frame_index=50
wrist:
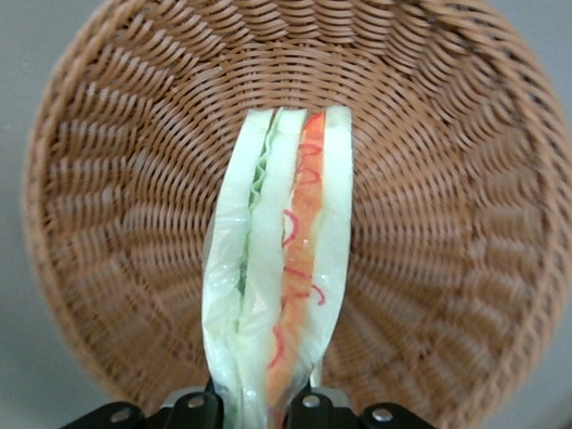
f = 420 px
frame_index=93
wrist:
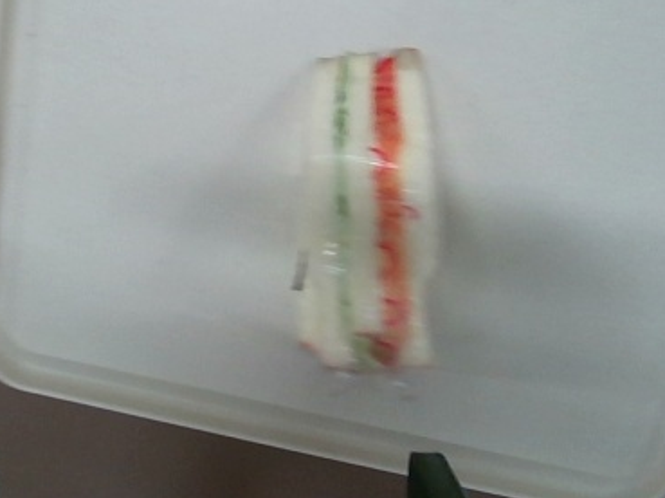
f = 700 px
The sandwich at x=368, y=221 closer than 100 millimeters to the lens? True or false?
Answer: False.
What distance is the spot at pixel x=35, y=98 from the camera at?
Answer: 328 millimeters.
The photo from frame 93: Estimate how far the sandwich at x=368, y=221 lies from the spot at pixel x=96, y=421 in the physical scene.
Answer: 202 millimeters.
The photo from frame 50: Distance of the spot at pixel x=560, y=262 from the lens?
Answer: 197 millimeters.
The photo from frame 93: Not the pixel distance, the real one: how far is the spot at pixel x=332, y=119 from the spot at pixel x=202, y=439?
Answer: 194 millimeters.
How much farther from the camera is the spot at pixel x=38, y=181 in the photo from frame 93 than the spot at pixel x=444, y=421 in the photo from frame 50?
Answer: 119 millimeters.
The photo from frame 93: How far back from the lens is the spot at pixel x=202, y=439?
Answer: 386 millimeters.
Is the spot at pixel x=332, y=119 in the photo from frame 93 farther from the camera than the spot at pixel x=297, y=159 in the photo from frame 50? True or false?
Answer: True.
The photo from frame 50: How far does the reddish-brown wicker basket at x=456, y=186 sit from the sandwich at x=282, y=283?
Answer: 137 millimeters.
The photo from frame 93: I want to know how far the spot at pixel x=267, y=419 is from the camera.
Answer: 381 millimeters.
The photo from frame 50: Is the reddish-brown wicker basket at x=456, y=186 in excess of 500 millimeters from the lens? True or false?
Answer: False.
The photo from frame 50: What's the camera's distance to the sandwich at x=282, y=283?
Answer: 158 millimeters.
